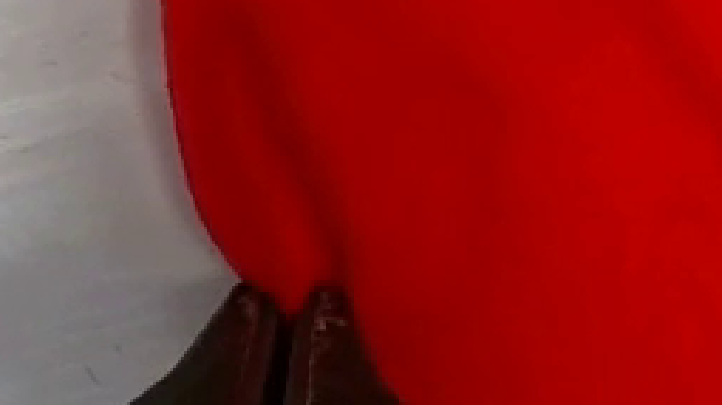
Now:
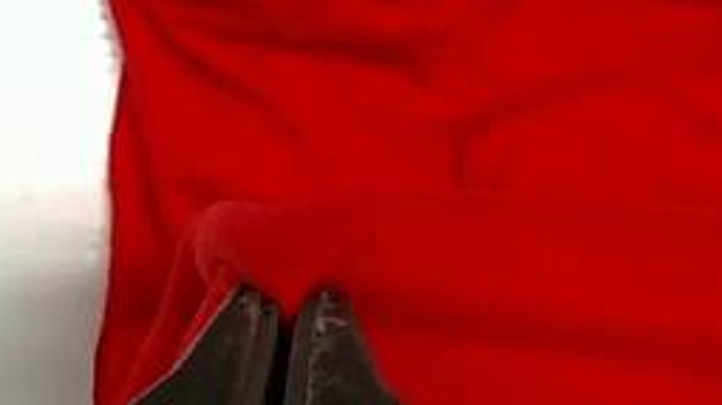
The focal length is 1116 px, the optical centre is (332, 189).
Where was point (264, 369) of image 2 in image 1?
on the gripper
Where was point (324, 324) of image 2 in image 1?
on the gripper
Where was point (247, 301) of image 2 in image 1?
on the gripper
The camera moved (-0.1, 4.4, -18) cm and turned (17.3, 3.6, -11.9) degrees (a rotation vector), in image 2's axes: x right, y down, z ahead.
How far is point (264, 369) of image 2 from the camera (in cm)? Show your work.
In image 1: it moves with the camera, so can't triangulate
Depth by eye ≈ 11.2 cm
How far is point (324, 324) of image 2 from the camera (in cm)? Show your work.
In image 1: it moves with the camera, so can't triangulate
Depth by eye ≈ 12.7 cm
